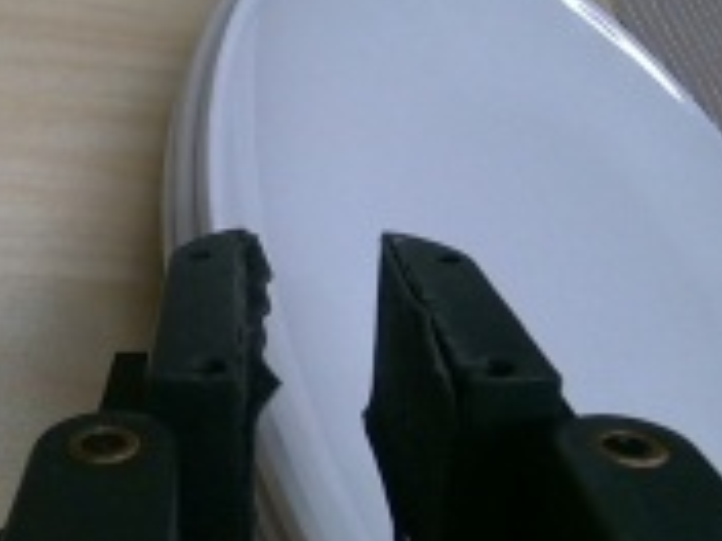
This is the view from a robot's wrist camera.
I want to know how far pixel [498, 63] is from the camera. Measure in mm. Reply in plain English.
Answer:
From where the picture was taken, pixel [498, 63] is about 228 mm away.
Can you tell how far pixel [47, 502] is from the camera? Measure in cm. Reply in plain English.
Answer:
In camera coordinates, pixel [47, 502] has a depth of 6.2 cm.
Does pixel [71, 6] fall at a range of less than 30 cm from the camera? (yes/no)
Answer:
Yes
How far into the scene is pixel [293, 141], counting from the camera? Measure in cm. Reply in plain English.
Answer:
Pixel [293, 141] sits 16.8 cm from the camera.
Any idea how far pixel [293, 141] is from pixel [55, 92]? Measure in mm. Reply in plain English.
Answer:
The estimated distance from pixel [55, 92] to pixel [293, 141] is 45 mm.
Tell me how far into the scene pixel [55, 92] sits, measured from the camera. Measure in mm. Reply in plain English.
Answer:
The camera sees pixel [55, 92] at a depth of 151 mm.
